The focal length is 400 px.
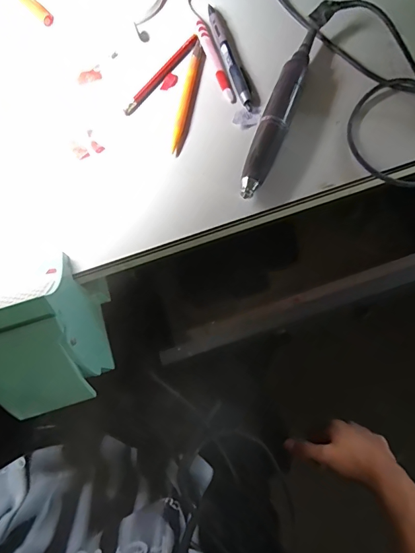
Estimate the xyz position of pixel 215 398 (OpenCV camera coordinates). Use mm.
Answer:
(9, 135, 441)

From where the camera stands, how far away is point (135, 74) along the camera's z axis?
412mm

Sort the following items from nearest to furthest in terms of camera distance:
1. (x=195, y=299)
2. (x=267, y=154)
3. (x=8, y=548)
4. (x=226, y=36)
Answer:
(x=8, y=548)
(x=267, y=154)
(x=226, y=36)
(x=195, y=299)

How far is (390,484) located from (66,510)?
349mm

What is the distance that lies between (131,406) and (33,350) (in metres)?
0.135

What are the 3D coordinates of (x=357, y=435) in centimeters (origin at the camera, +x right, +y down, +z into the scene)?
(19.5, 20.8, 52.0)

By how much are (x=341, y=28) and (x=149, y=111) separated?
215 mm

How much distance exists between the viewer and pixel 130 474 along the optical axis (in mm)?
352

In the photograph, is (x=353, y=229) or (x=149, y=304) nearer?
(x=149, y=304)

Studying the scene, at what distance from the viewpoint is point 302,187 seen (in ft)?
1.201

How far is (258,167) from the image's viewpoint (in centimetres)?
35.2

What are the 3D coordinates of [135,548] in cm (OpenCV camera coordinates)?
(-4.8, 18.1, 26.5)

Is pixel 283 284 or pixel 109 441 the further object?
pixel 283 284

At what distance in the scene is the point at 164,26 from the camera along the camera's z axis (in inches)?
17.01

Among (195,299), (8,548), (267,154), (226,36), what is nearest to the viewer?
(8,548)

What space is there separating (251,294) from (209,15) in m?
0.322

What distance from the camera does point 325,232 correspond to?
53.2cm

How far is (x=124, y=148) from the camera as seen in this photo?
391 mm

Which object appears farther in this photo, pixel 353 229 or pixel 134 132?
pixel 353 229

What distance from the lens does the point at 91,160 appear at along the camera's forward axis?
38.7 cm

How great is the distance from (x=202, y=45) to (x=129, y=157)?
14.5cm

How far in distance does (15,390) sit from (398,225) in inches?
19.58

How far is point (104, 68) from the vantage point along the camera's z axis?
416 millimetres
